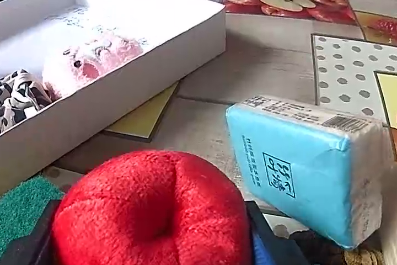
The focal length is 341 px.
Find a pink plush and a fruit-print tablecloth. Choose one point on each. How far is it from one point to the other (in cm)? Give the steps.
Pink plush: at (93, 65), depth ≈ 21.6 cm
Fruit-print tablecloth: at (349, 54), depth ≈ 26.9 cm
Offset across the image ≈ 21.9 cm
Depth offset = 26.9 − 21.6 = 5.3 cm
Distance = √(offset across the image² + depth offset²) = √(21.9² + 5.3²) = 22.5 cm
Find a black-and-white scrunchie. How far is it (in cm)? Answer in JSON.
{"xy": [10, 101], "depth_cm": 20.0}
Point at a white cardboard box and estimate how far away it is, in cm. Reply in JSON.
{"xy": [27, 148], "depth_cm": 18.3}
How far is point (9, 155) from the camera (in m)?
0.176
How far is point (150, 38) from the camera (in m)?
0.321
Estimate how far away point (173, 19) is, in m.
0.303
